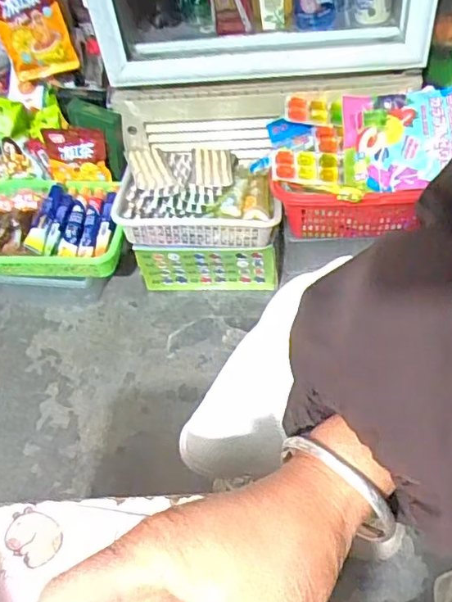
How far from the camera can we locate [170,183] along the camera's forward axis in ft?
3.076

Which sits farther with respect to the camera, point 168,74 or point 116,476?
point 168,74

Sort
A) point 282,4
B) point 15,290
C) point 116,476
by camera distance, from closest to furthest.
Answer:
point 116,476 < point 282,4 < point 15,290

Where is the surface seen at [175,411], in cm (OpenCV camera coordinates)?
(-7.8, 17.2, 86.0)

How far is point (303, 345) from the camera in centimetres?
23.8

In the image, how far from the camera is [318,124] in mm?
896

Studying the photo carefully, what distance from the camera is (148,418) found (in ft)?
2.815

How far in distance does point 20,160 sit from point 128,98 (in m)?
0.229

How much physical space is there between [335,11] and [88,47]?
0.418m

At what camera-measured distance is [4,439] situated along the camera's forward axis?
865 millimetres

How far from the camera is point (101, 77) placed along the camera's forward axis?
1001mm

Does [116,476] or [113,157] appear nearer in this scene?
[116,476]

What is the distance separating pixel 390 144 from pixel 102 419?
60.4 cm

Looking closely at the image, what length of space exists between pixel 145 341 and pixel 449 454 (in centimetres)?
78.3

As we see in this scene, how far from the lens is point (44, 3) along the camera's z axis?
0.933 meters

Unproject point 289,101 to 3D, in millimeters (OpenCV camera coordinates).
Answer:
(101, -310, 897)

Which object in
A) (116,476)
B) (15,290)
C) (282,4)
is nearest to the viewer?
(116,476)

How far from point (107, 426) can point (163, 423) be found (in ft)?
0.284

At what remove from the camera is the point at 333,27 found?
3.045 ft

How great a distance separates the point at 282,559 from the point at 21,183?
37.91 inches

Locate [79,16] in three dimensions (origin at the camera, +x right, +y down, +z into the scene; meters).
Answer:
(-0.240, -0.464, 0.966)

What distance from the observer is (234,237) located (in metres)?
0.913
